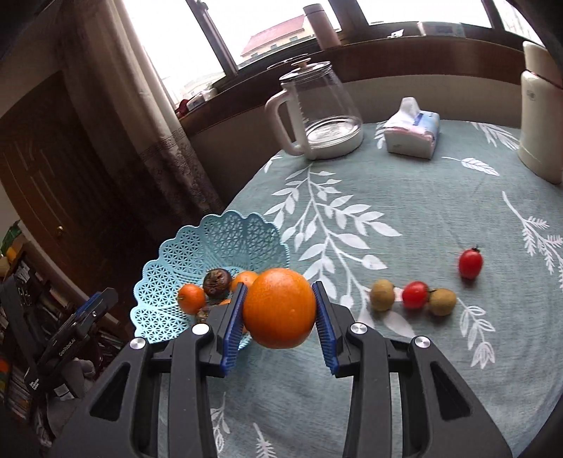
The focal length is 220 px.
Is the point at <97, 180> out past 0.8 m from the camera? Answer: Yes.
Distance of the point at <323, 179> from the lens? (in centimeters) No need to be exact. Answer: 36 cm.
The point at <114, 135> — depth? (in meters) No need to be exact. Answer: 0.94 m.
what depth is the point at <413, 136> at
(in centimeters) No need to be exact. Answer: 29 cm.
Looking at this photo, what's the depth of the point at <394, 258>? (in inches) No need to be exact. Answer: 8 in.
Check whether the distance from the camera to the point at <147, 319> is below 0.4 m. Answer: Yes.
